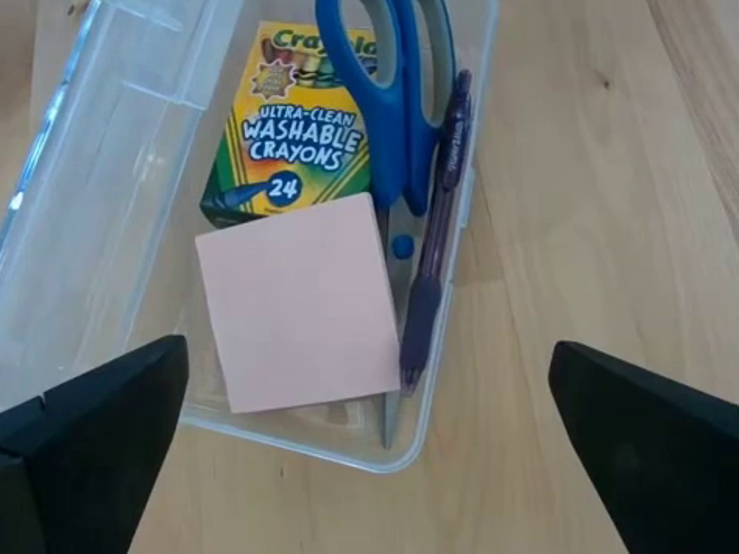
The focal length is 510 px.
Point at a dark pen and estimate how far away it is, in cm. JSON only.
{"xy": [424, 291], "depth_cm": 19.3}
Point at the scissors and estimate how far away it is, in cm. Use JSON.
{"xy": [404, 131], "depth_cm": 19.5}
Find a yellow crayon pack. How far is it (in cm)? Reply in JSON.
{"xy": [290, 166], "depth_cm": 20.8}
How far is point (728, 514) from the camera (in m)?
0.065
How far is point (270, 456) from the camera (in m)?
0.213
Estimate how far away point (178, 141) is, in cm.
26.4
